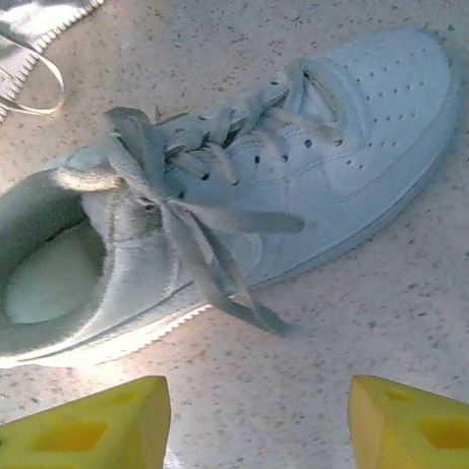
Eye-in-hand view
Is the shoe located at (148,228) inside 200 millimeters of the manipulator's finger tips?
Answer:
Yes.
